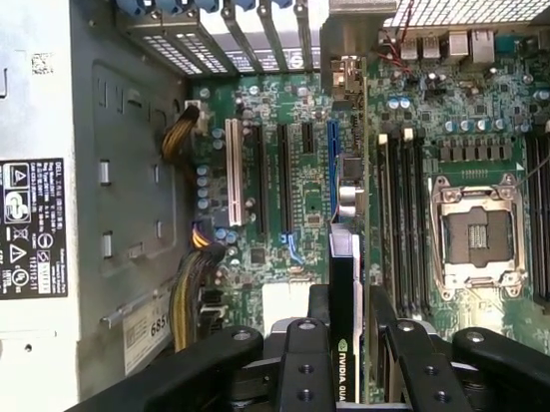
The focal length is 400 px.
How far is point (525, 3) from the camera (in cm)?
26.0
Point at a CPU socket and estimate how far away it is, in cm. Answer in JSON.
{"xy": [477, 219], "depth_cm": 32.2}
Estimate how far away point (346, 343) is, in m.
0.15
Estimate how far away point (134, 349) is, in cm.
23.4
